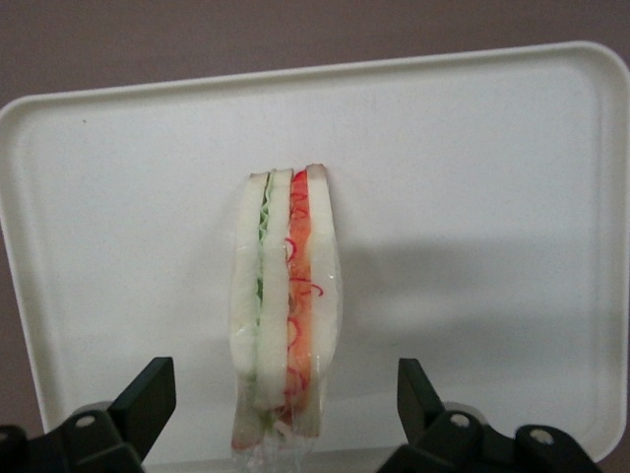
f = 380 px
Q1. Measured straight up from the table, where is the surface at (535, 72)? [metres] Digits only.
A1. 0.000

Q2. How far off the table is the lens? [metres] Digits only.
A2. 0.239

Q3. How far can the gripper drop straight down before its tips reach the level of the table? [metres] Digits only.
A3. 0.084

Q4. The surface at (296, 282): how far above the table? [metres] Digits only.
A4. 0.072

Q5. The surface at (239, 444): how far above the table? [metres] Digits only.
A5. 0.093

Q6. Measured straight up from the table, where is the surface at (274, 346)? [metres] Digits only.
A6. 0.088

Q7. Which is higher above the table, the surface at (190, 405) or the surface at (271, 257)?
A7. surface at (271, 257)

